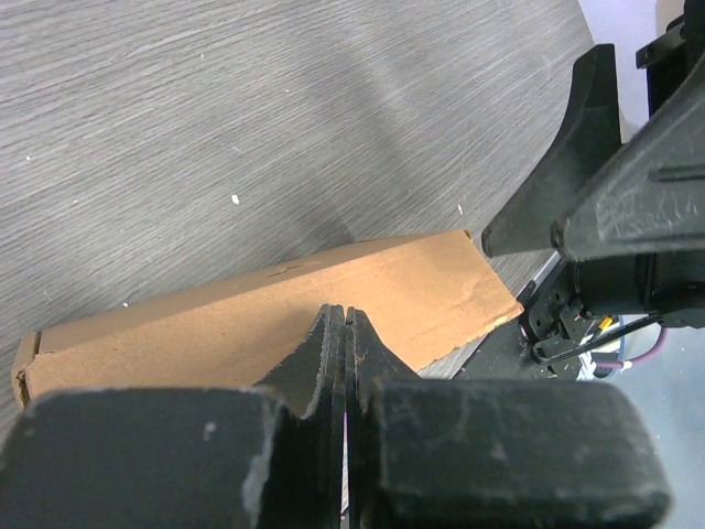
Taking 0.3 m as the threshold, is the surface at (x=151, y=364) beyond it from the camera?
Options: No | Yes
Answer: No
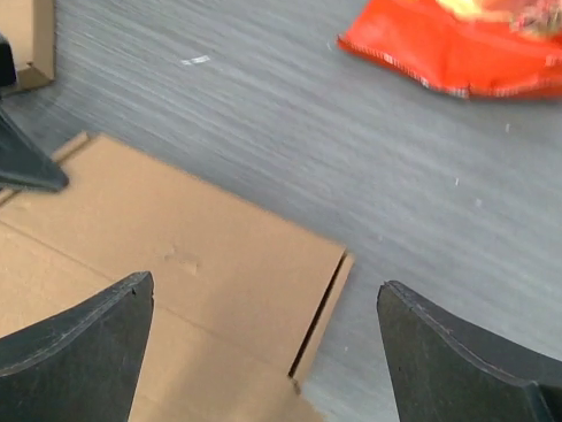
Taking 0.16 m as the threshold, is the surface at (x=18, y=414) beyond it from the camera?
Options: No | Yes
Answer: No
